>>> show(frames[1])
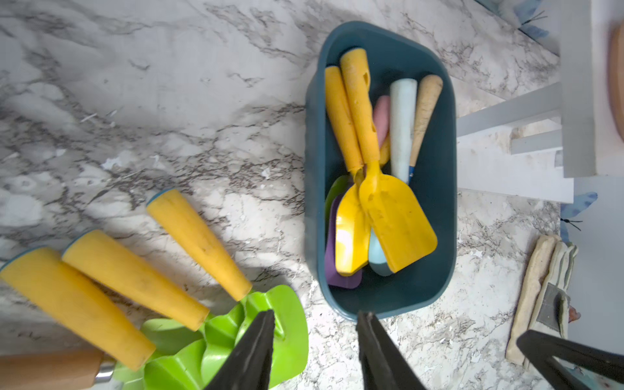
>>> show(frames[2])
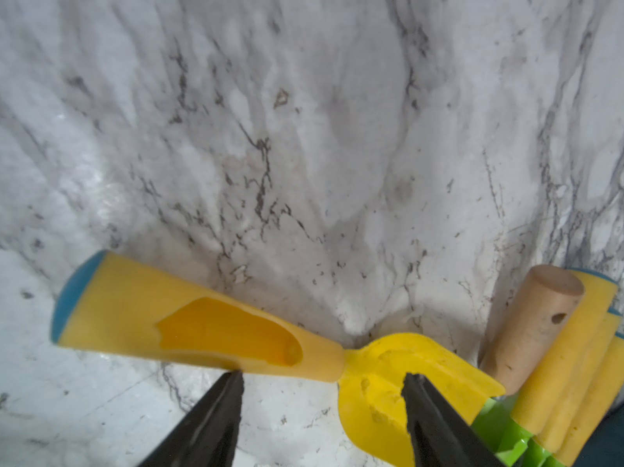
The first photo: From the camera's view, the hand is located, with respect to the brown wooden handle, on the right.
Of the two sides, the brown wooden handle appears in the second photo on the right.
